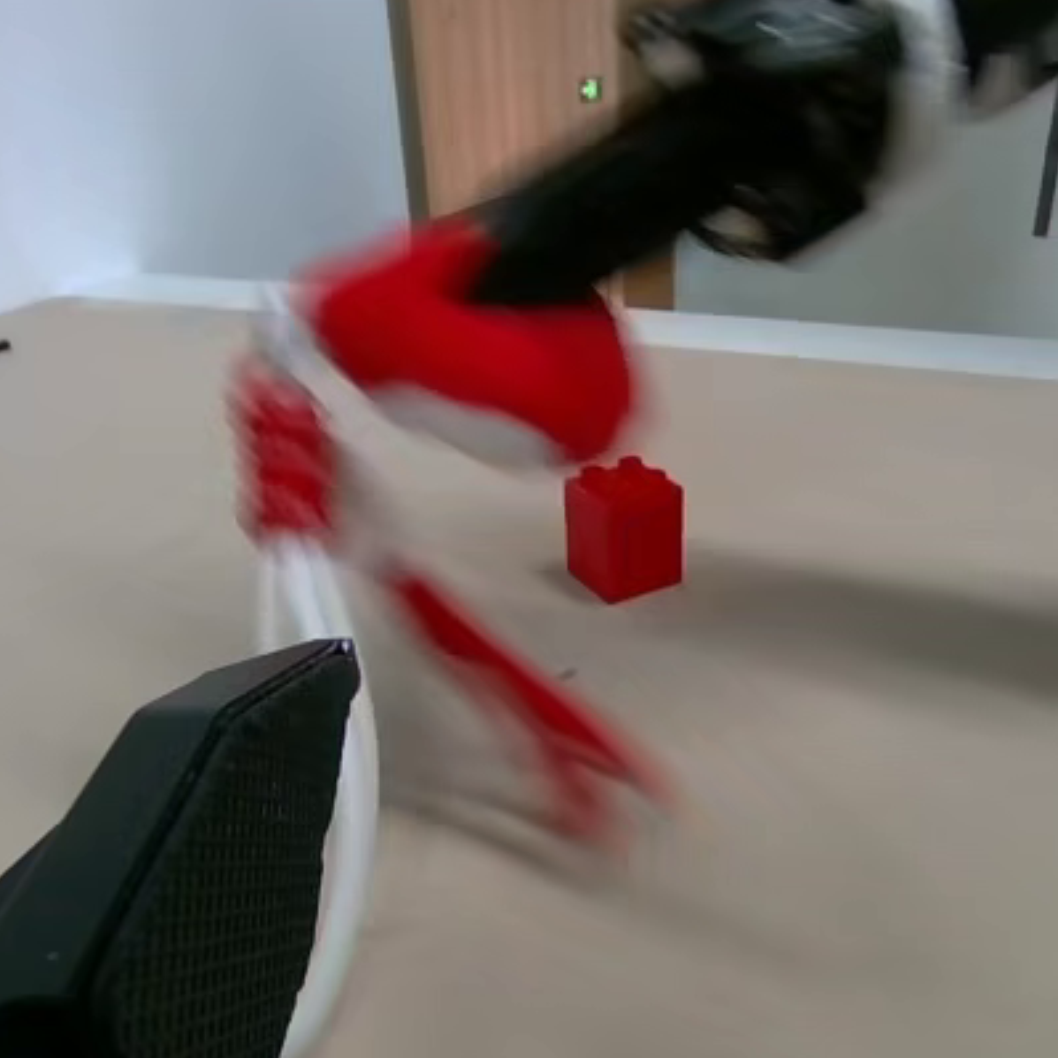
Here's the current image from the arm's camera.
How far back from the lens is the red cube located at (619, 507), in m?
I'd say 0.350m.
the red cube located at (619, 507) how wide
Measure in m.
Approximately 0.040m.
